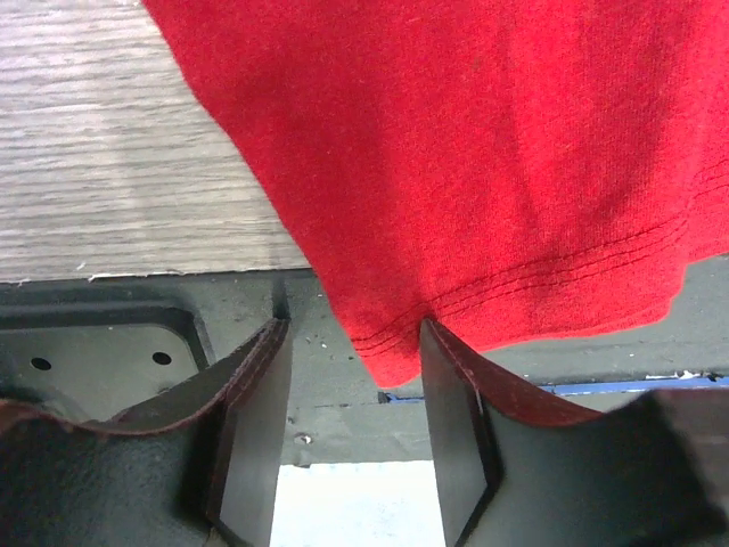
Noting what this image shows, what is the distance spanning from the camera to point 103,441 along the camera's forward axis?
4.3 cm

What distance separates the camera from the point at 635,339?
0.16 meters

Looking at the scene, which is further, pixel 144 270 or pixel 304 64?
pixel 144 270

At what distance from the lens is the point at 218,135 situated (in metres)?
0.11

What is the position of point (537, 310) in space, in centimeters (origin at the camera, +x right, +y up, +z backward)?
(5.4, -1.1, -14.1)

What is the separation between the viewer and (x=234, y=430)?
80mm

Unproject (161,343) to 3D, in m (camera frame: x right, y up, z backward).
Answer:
(-0.068, -0.022, -0.148)

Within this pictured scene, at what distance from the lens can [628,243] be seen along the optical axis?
0.12 meters

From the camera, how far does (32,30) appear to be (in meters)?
0.10

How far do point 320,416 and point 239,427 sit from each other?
0.326ft

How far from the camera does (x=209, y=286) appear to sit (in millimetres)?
141

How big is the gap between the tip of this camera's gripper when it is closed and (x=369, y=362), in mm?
14

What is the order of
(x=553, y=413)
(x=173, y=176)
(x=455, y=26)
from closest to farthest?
(x=553, y=413) → (x=455, y=26) → (x=173, y=176)

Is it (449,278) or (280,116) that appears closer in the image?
(280,116)

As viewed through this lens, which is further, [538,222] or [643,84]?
[538,222]

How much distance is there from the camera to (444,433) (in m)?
0.11

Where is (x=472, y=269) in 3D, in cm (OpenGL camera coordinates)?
(3.2, 0.2, -13.6)

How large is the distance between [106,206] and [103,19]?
0.05 metres

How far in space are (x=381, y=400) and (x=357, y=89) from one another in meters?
0.12

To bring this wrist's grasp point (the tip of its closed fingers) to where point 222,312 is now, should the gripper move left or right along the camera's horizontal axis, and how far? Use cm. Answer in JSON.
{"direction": "left", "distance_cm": 4.4}

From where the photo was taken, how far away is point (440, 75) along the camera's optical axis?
0.340 feet

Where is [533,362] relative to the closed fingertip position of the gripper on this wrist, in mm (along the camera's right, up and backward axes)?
(65, -14, -14)

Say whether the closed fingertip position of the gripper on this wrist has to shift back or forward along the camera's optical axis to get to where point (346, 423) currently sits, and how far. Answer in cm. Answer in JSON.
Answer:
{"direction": "forward", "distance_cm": 3.2}

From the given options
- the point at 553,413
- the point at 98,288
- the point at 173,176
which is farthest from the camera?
the point at 98,288

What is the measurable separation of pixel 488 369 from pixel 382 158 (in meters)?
0.06

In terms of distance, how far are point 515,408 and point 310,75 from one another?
0.275 ft

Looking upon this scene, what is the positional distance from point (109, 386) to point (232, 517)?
0.341 feet
